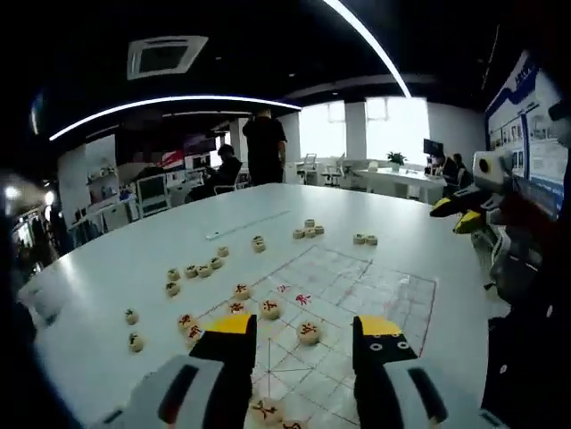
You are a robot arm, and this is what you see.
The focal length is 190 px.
Taking depth into account, point x=271, y=312 and point x=184, y=229 are forty-six centimetres apart.
Of point x=161, y=307 and point x=207, y=138, the more remote from the camera is point x=207, y=138.
The camera's distance to point x=271, y=312 comes out to twenty-one centimetres.
Measured in 3D, the distance from point x=192, y=316 to point x=244, y=248 is twenty-one centimetres.
Point x=296, y=214 sits fifty-nine centimetres from the camera.
The camera sees point x=184, y=229 at a depth of fifty-two centimetres.
